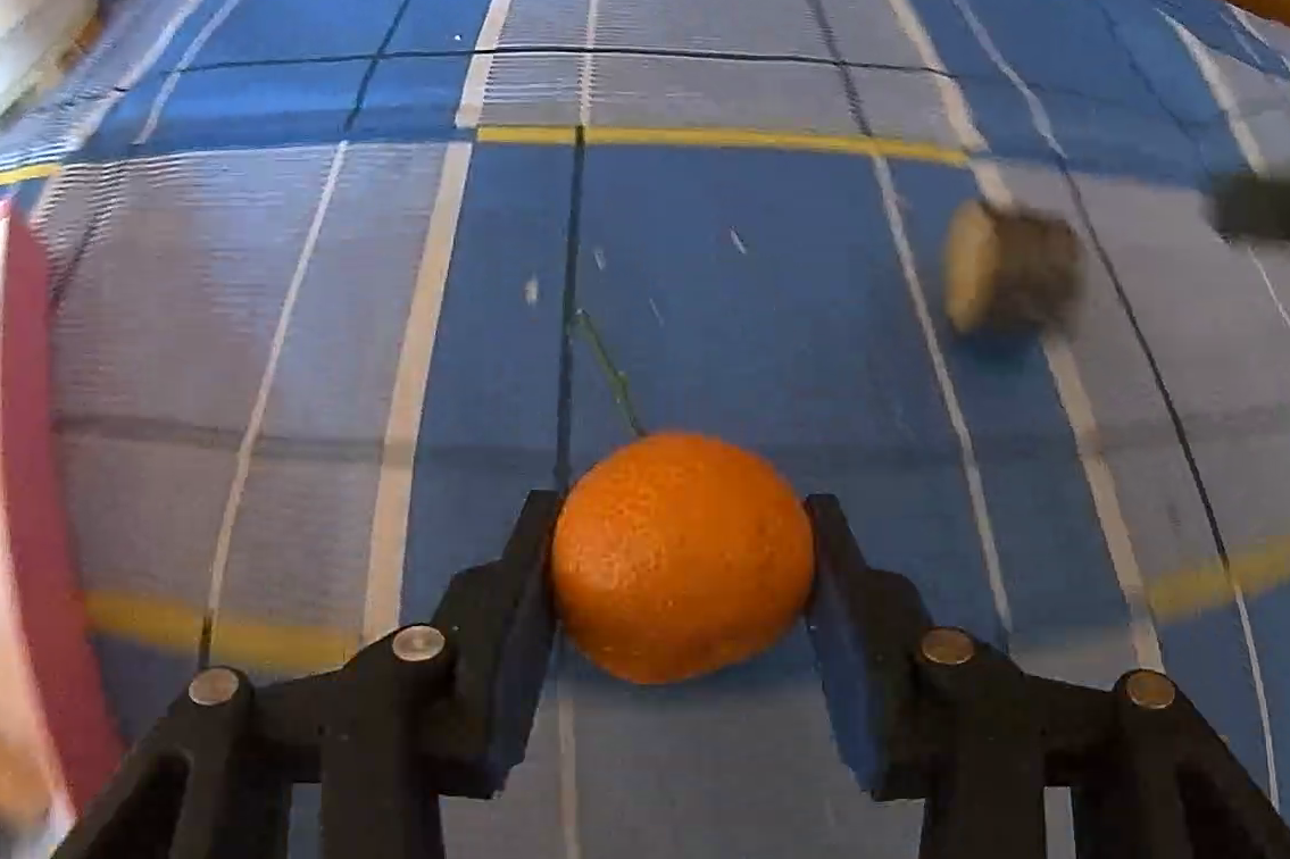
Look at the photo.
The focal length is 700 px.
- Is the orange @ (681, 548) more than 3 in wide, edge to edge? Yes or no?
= no
